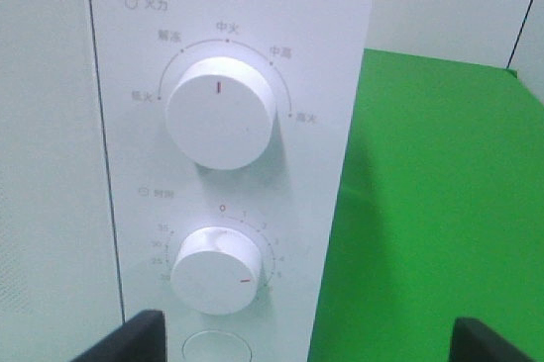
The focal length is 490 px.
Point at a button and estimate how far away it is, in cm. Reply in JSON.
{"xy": [217, 353], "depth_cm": 25.5}
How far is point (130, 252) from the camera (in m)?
0.221
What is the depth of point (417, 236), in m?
0.458
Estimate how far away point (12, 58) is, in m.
0.177
